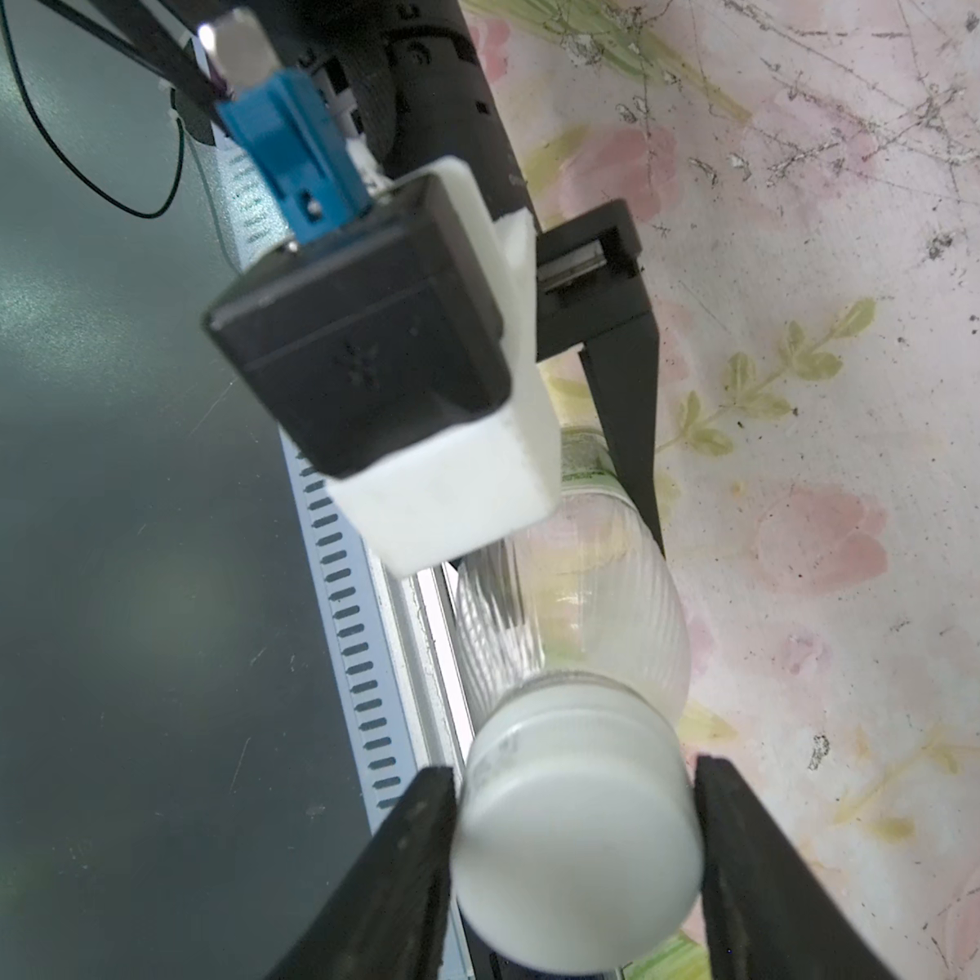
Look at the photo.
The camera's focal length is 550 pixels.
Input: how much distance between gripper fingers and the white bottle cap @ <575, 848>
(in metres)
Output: 0.015m
